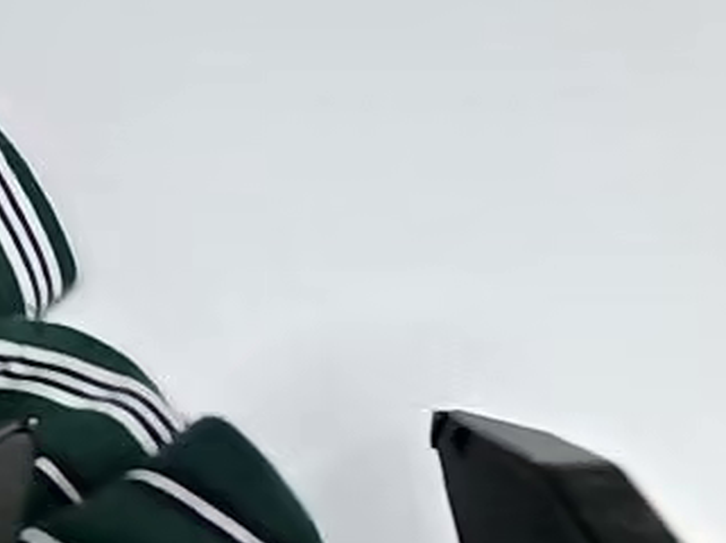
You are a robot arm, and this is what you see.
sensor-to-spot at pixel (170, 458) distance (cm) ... 11.6
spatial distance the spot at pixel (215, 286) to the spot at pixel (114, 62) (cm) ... 7.6
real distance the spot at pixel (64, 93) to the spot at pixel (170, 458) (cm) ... 10.7
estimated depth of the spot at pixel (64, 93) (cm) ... 17.4
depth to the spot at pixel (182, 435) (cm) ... 12.3
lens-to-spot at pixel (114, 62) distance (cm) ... 18.1
